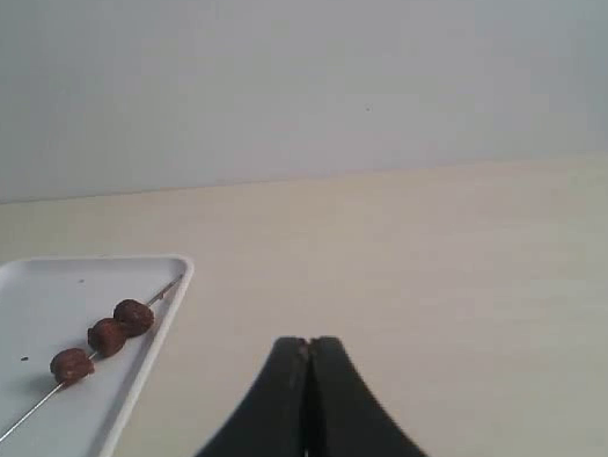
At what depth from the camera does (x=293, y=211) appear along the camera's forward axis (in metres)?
0.615

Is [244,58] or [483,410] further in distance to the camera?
[244,58]

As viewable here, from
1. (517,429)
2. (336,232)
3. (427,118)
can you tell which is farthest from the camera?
(427,118)

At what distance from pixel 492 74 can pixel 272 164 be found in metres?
0.264

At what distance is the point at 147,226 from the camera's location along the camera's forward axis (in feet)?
2.017

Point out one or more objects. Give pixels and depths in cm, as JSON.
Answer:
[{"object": "tray", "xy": [112, 429], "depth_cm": 36.0}, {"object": "skewer", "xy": [72, 367], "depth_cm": 39.5}, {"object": "dates", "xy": [107, 335], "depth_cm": 42.1}]

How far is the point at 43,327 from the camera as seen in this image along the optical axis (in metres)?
0.468

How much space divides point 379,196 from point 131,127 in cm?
29.0

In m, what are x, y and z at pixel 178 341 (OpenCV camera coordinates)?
(-0.096, 0.086, 0.439)

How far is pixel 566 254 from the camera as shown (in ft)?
1.640

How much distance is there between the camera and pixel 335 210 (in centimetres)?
61.0

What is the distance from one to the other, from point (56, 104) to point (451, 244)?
1.471 ft

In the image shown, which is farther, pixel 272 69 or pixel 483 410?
pixel 272 69

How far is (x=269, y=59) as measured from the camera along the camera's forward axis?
0.607 meters

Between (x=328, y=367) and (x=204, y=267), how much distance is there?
17.39 inches

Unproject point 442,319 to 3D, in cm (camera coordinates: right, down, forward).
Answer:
(10.6, 6.9, 43.6)

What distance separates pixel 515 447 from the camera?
0.335 m

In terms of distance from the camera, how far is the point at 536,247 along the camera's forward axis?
20.21 inches
